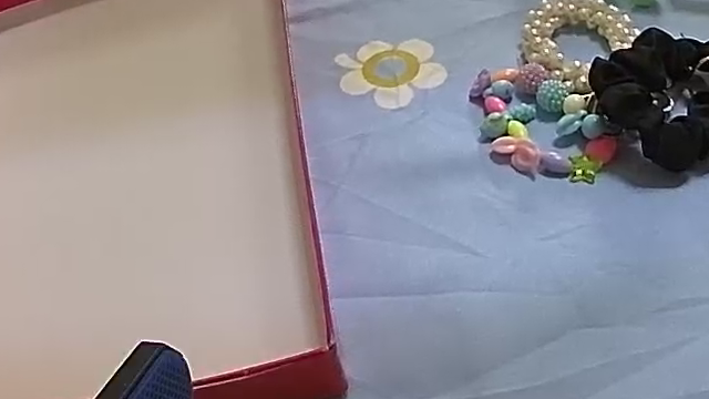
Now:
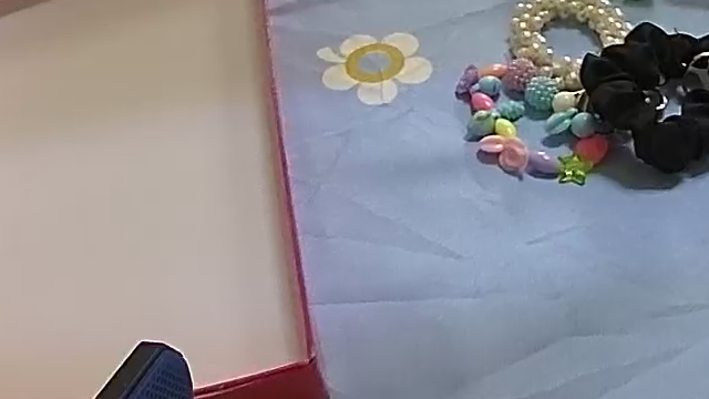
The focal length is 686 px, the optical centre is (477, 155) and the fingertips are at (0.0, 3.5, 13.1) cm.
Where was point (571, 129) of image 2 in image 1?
[581, 130]
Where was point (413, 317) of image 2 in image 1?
[430, 310]
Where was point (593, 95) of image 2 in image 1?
[601, 98]
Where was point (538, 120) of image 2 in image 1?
[549, 122]
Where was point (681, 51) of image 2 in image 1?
[687, 55]
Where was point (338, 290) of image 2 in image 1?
[357, 285]
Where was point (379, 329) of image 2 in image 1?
[396, 321]
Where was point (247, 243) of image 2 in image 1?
[268, 240]
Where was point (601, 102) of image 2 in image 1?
[609, 104]
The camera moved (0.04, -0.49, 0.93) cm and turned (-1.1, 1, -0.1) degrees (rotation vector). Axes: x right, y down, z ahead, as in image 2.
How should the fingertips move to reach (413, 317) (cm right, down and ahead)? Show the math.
In image 1: (430, 310)
Lens distortion: small
Corrected for the turn = (430, 310) rotated by (1.1, -1, 0.1) degrees = (418, 296)
Shift in y = 296 - 317 = -21 px
Pixels from centre = 296 - 155 = 141 px
Depth = (focal length * move down - pixels from centre * move ahead) / shift = (686 * (-0.49) - 141 * 0.93) / (-21) = (-336.14 - 131.13) / (-21) = -467.27 / (-21) = 22.3 cm
Right of the camera = (x - centre x) * depth / focal length = (413 - 477) * 22.3 / 686 = -2.1 cm
Down from the camera = (y - centre y) * depth / focal length = (317 - 155) * 22.3 / 686 = 5.3 cm
From the fingertips = (right, down, depth) - fingertips = (-2.1, 5.3, 22.3) - (0.0, 3.5, 13.1) = (-2.1, 1.8, 9.2) cm
Between the fingers? no
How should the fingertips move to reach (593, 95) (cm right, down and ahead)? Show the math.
In image 1: (601, 98)
Lens distortion: too large to triangulate
Estimated depth ≈ 24.8 cm
Right of the camera = (x - centre x) * depth / focal length = (593 - 477) * 24.8 / 686 = 4.2 cm
Down from the camera = (y - centre y) * depth / focal length = (95 - 155) * 24.8 / 686 = -2.2 cm
From the fingertips = (right, down, depth) - fingertips = (4.2, -2.2, 24.8) - (0.0, 3.5, 13.1) = (4.2, -5.7, 11.7) cm
Between the fingers? no
